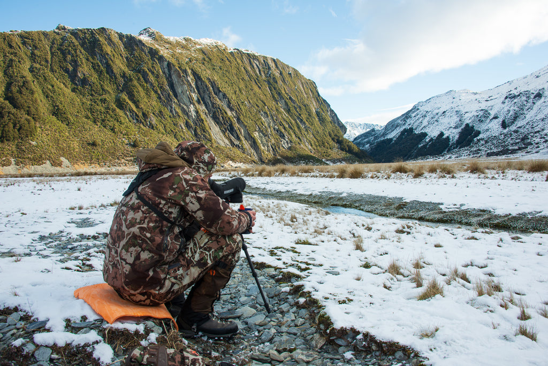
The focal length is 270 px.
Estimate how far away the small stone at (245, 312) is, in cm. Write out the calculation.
Endpoints: (240, 317), (255, 309)
Physical size ~ 22.2 cm
Apparent size = sqrt((255 - 240)**2 + (317 - 309)**2) = 17 px
Distance from the camera = focal length * physical size / apparent size = 270 * 22.2 / 17 = 352.6 cm
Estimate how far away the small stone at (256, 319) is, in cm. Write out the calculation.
Endpoints: (247, 323), (265, 315)
Physical size ~ 25.5 cm
Apparent size = sqrt((265 - 247)**2 + (323 - 315)**2) = 20 px
Distance from the camera = focal length * physical size / apparent size = 270 * 25.5 / 20 = 344.2 cm
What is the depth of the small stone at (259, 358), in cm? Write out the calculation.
Endpoints: (251, 354), (270, 360)
Physical size ~ 20.7 cm
Apparent size = sqrt((270 - 251)**2 + (360 - 354)**2) = 20 px
Distance from the camera = focal length * physical size / apparent size = 270 * 20.7 / 20 = 279.4 cm
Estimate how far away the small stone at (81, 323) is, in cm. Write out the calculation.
Endpoints: (71, 325), (95, 323)
Physical size ~ 21.6 cm
Apparent size = sqrt((95 - 71)**2 + (325 - 323)**2) = 24 px
Distance from the camera = focal length * physical size / apparent size = 270 * 21.6 / 24 = 243.0 cm
